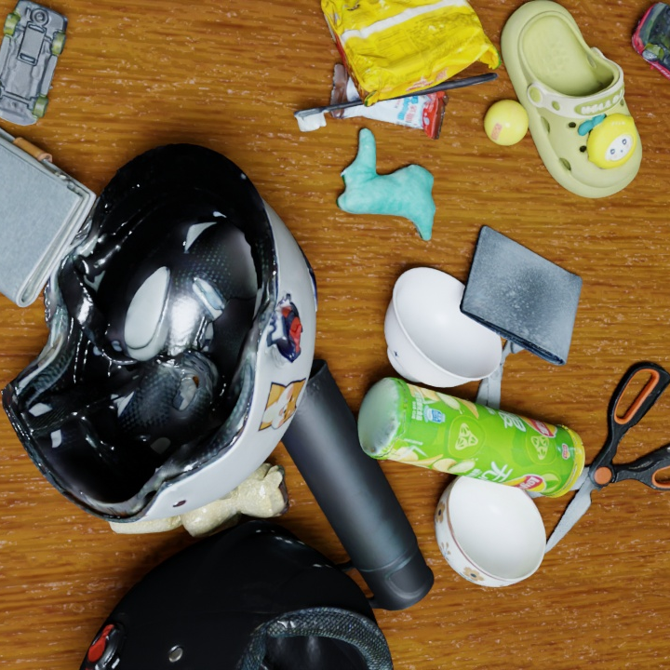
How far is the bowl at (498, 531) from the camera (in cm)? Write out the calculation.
Edges: (435, 533), (546, 533)
True span across the view: about 10.7 cm
Span in pixels = 546 - 435 = 111 px
Focal length: about 850 px
Distance from the camera = focal length * true span / span in pixels = 850 * 10.7 / 111 = 81.9 cm
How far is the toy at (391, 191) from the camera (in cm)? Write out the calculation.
Edges: (341, 173), (435, 206)
True span across the view: about 8.8 cm
Span in pixels = sqrt((435 - 341)^2 + (206 - 173)^2) = 100 px
Distance from the camera = focal length * true span / span in pixels = 850 * 8.8 / 100 = 74.8 cm
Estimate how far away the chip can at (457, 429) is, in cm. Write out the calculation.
Edges: (358, 411), (584, 468)
True span across the view: about 21.3 cm
Span in pixels = sqrt((584 - 358)^2 + (468 - 411)^2) = 233 px
Distance from the camera = focal length * true span / span in pixels = 850 * 21.3 / 233 = 77.7 cm
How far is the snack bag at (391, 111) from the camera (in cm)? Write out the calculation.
Edges: (332, 89), (444, 114)
True span across the view: about 10.0 cm
Span in pixels = sqrt((444 - 332)^2 + (114 - 89)^2) = 115 px
Distance from the camera = focal length * true span / span in pixels = 850 * 10.0 / 115 = 73.9 cm
